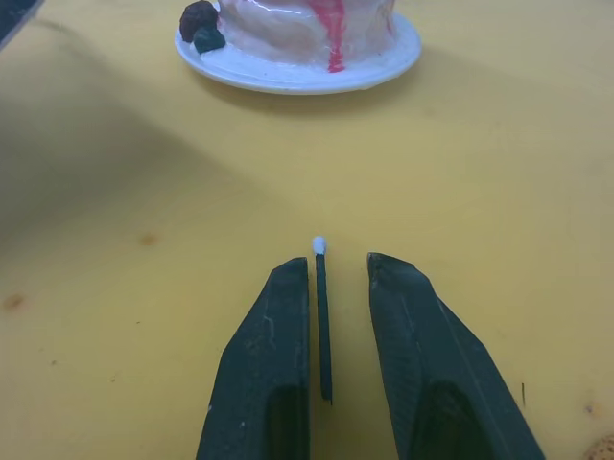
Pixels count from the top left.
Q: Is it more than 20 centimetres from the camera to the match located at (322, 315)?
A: No
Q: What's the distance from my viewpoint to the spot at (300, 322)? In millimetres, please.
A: 73 millimetres
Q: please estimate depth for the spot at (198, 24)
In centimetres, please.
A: 17.6 centimetres
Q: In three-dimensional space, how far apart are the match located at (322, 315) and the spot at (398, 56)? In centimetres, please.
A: 13.0 centimetres
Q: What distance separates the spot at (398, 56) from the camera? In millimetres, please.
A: 170 millimetres
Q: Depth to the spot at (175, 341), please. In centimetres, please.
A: 9.3 centimetres
